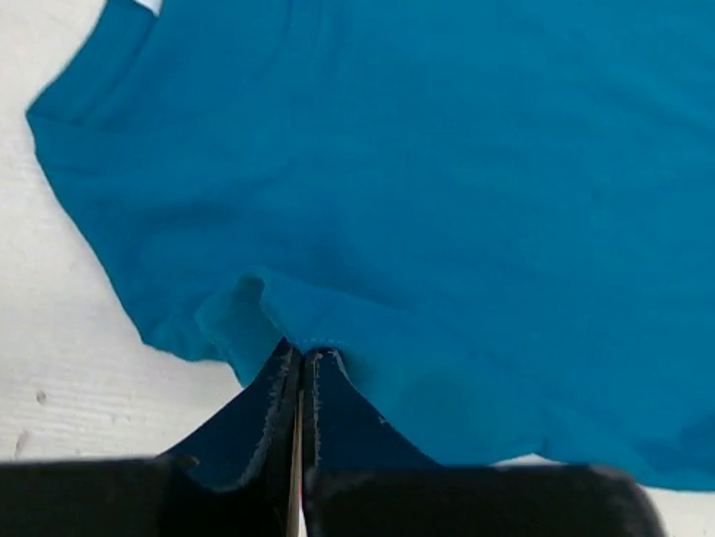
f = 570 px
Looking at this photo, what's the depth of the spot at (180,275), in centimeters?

26.8 cm

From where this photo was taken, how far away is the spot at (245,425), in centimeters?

8.9 cm

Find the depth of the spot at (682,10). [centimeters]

34.0 cm

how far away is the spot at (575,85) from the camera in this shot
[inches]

12.7 in

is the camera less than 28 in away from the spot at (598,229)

yes

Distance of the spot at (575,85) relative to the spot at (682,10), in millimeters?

90 mm

